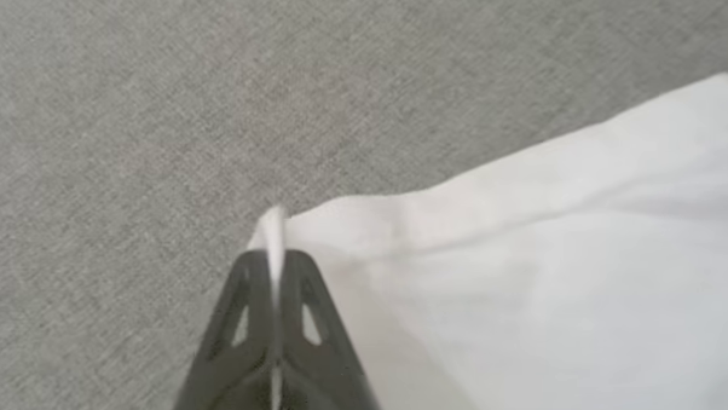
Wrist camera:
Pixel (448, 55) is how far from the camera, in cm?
15.5 cm
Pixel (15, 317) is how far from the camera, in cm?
12.9 cm
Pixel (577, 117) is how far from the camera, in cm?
15.0 cm
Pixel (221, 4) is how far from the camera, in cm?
16.1 cm
